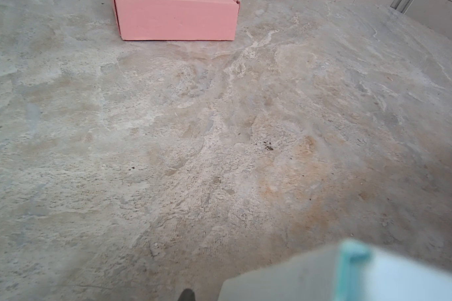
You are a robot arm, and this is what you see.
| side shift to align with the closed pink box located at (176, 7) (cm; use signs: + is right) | -4.5 |
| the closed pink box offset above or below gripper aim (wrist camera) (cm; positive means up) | 13.4 |
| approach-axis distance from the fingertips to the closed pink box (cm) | 25.3 |
